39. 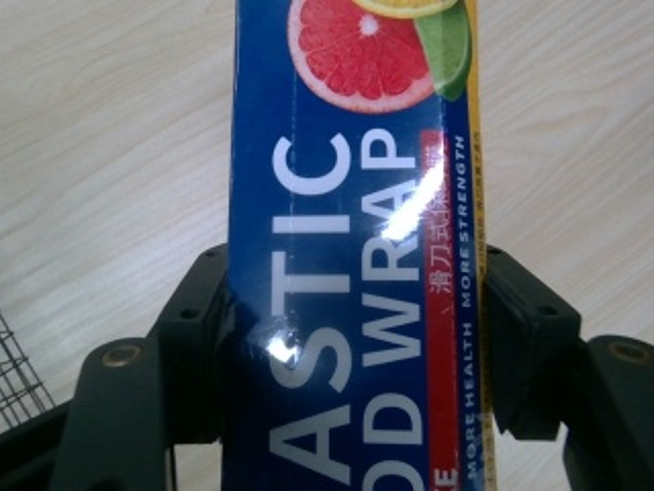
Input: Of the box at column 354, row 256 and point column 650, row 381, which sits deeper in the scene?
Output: Of the box at column 354, row 256 and point column 650, row 381, the more remote from the camera is the box at column 354, row 256.
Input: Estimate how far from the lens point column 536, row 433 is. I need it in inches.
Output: The image puts point column 536, row 433 at a depth of 3.1 inches.
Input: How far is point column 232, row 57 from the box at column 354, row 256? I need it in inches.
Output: The box at column 354, row 256 lies at a distance from point column 232, row 57 of about 8.6 inches.
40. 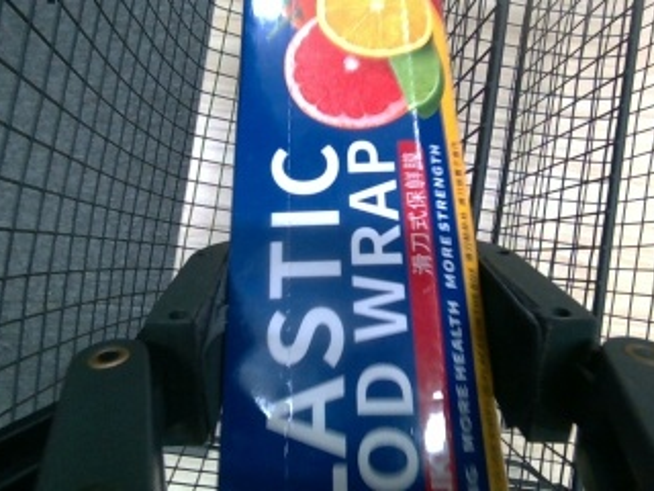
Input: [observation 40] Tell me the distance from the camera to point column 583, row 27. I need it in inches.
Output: The image puts point column 583, row 27 at a depth of 12.5 inches.
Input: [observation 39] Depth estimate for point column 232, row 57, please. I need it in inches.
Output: The depth of point column 232, row 57 is 10.2 inches.
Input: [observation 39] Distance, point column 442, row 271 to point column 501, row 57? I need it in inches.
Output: The direct distance between point column 442, row 271 and point column 501, row 57 works out to 10.1 inches.
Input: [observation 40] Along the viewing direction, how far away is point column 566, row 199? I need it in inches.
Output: The camera sees point column 566, row 199 at a depth of 12.3 inches.
